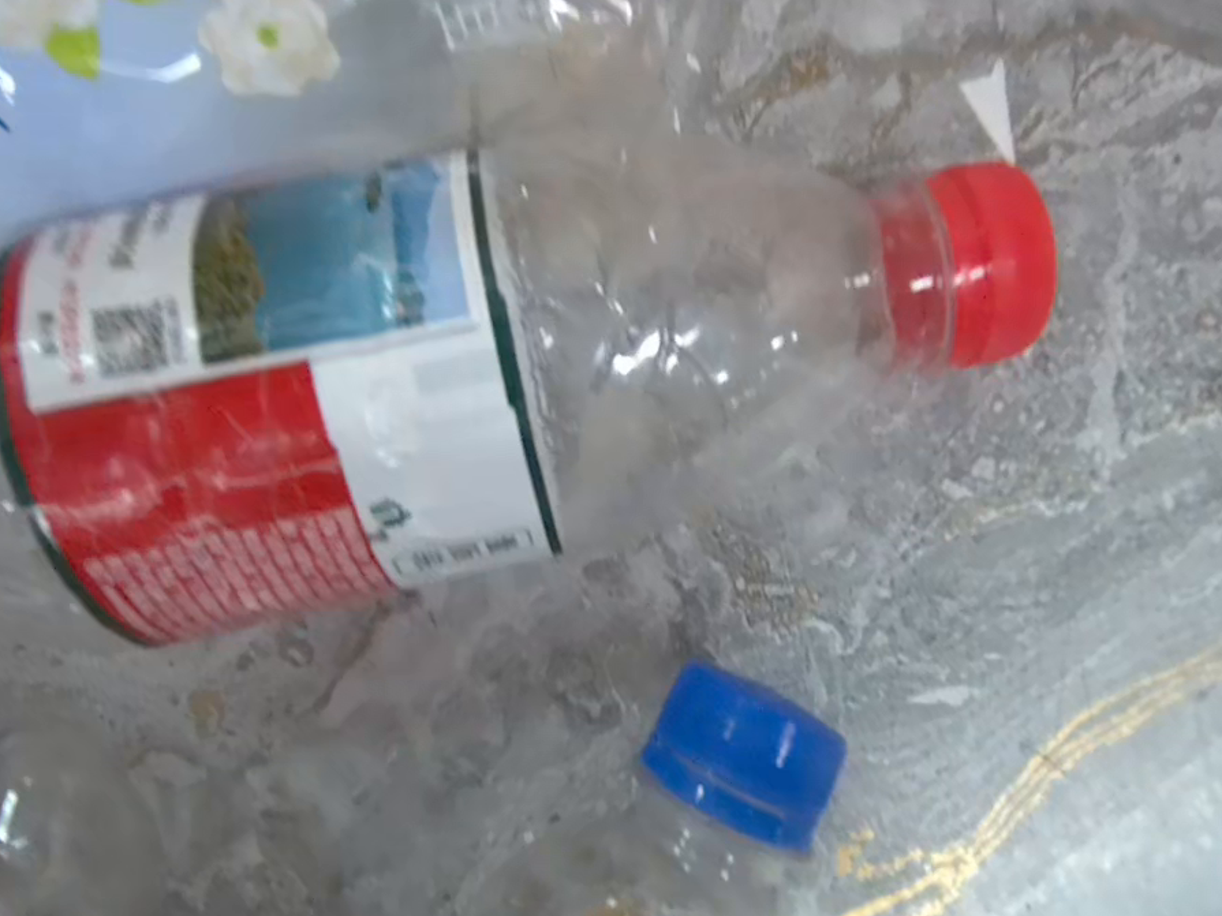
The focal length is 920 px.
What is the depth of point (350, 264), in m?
0.12
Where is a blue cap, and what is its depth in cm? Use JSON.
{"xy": [746, 758], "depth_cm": 13.7}
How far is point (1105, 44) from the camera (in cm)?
18.8
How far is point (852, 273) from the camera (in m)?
0.14
